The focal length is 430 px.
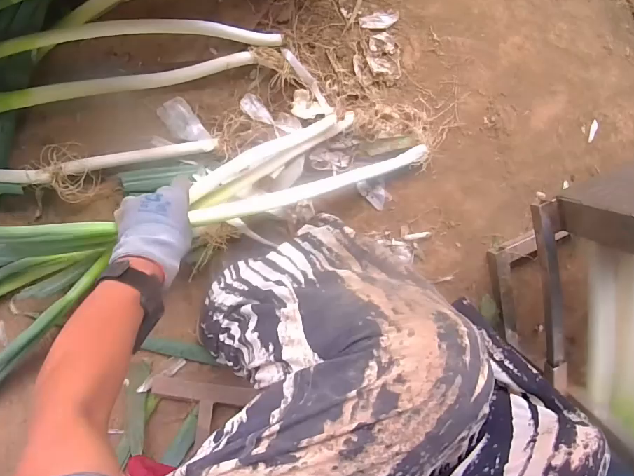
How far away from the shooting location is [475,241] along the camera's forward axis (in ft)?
2.096

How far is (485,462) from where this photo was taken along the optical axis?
301 mm

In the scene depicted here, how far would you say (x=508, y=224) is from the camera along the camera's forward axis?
64.4 cm

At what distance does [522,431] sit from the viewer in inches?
11.88

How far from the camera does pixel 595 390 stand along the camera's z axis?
461 millimetres

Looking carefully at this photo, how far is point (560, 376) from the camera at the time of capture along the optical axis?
0.487 m

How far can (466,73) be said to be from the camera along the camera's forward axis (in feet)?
1.965
